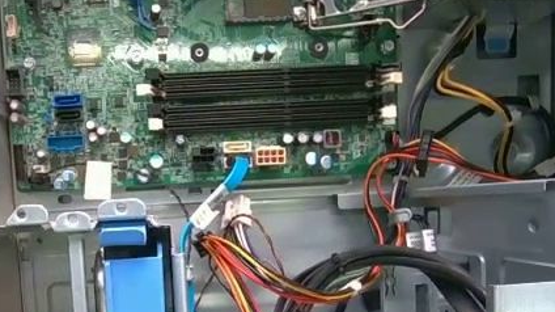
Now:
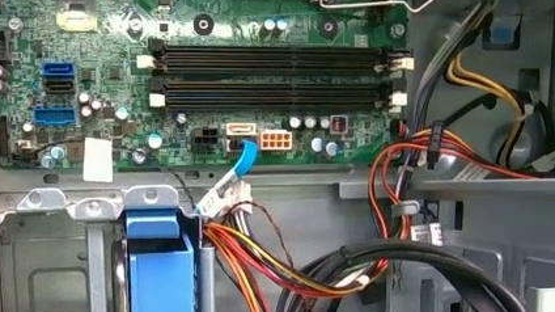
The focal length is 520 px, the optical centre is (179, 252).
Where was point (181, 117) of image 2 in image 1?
[179, 138]
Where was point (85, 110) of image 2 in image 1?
[92, 136]
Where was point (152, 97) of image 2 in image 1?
[150, 121]
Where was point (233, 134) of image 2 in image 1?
[230, 152]
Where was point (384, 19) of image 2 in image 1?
[372, 36]
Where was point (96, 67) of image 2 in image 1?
[102, 97]
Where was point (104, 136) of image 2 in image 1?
[109, 159]
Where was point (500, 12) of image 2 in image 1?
[493, 22]
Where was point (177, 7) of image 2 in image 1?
[174, 38]
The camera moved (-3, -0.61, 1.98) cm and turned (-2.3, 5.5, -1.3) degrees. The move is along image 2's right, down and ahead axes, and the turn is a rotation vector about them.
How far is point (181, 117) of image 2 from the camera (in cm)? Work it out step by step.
Same point in image 1: (179, 138)
Lens distortion: small
With the camera's turn undone = (179, 138) rotated by (2.3, -5.5, 1.3) degrees = (132, 115)
Shift in x = 132 − 181 = -49 px
Pixels from centre = 132 − 179 = -47 px
Depth = (focal length × move right − pixels from centre × move ahead) / shift = (520 × (-3) − (-47) × 1.98) / (-49) = (-1560 − (-93.06)) / (-49) = -1466.94 / (-49) = 29.9 cm
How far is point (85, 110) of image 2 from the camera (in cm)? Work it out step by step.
Same point in image 1: (92, 136)
Lens distortion: small
With the camera's turn undone = (92, 136) rotated by (2.3, -5.5, 1.3) degrees = (42, 109)
Shift in x = 42 − 85 = -43 px
Pixels from centre = 42 − 179 = -137 px
Depth = (focal length × move right − pixels from centre × move ahead) / shift = (520 × (-3) − (-137) × 1.98) / (-43) = (-1560 − (-271.26)) / (-43) = -1288.74 / (-43) = 30.0 cm
